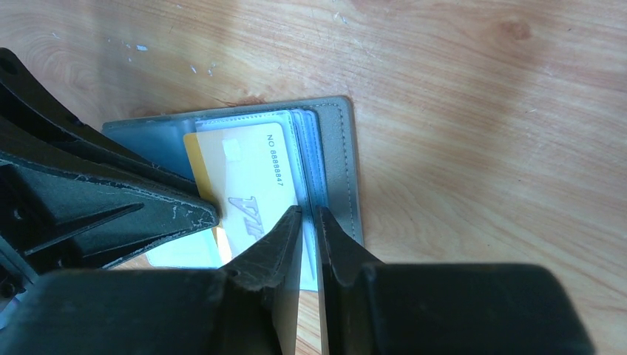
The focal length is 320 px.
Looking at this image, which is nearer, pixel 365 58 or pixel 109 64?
pixel 365 58

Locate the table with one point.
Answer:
[480,148]

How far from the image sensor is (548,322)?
0.099 feet

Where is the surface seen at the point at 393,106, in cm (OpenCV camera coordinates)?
(3.3, -2.7, 12.5)

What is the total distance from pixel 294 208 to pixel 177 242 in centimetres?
10.0

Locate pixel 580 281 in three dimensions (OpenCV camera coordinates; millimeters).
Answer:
(100, 39, 117)

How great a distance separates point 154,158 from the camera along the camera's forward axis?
17.8 cm

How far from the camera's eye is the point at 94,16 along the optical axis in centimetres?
18.1

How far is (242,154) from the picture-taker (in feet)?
0.491

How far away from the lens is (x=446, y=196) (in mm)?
128

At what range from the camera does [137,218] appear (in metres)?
0.152

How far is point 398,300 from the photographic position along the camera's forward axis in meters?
0.032

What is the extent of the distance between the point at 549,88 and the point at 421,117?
0.041 m

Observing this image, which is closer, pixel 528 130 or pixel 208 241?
pixel 528 130

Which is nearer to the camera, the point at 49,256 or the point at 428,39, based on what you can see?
the point at 428,39

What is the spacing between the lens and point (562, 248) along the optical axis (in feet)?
0.379

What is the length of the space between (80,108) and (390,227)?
22.1 centimetres

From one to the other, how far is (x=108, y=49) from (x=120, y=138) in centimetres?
5.4
